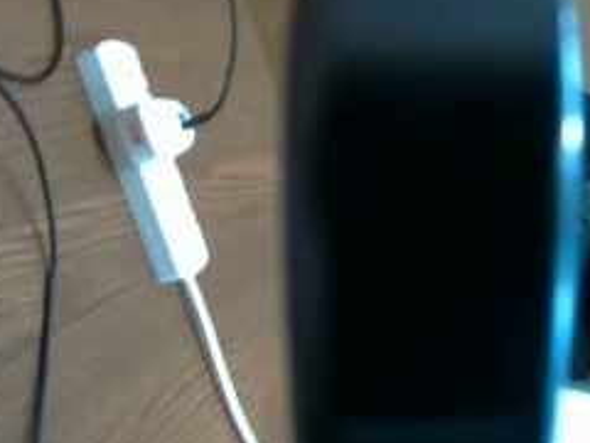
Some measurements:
Say which is nearer to the lens: the point at 109,89 or the point at 264,207.
point at 109,89
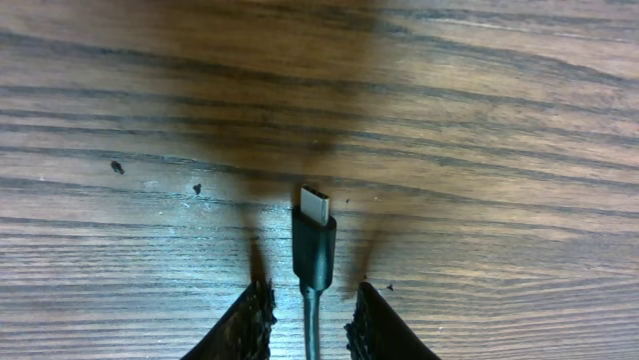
Say which is nearer to the lens: the point at 213,135 or the point at 588,282.
point at 213,135
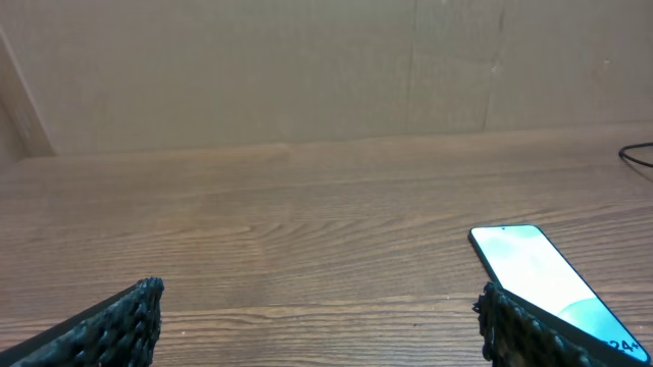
Say which is nearer to the lens: the point at 536,230 or the point at 328,185.
point at 536,230
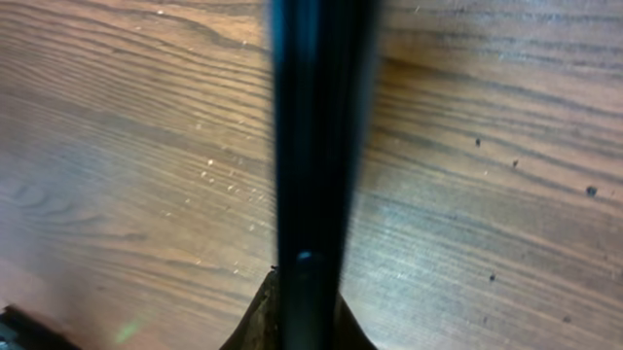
Say which is nearer to the lens: the point at 149,138 or the point at 400,130.
point at 400,130
